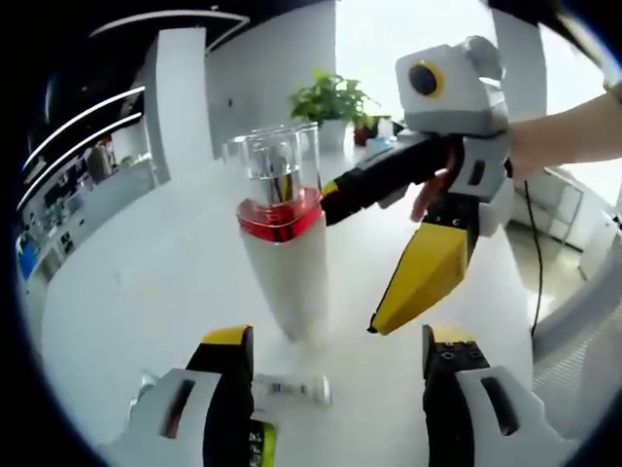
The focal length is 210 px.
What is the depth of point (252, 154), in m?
0.08
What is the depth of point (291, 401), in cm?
10.2
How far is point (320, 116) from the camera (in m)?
0.71
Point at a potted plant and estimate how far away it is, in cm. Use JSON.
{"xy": [331, 102], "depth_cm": 68.6}
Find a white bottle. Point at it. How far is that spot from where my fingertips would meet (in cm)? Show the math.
Where the fingertips would meet: at (326, 319), depth ≈ 12.4 cm
White bottle: at (279, 214), depth ≈ 8.9 cm
Forward = object depth - fingertip depth = 8.9 - 12.4 = -3.5 cm
Right of the fingertips ≈ -2.0 cm
Down from the fingertips ≈ -6.2 cm
Distance = √(forward² + right² + down²) = √((-3.5)² + (-2.0)² + (-6.2)²) = 7.4 cm
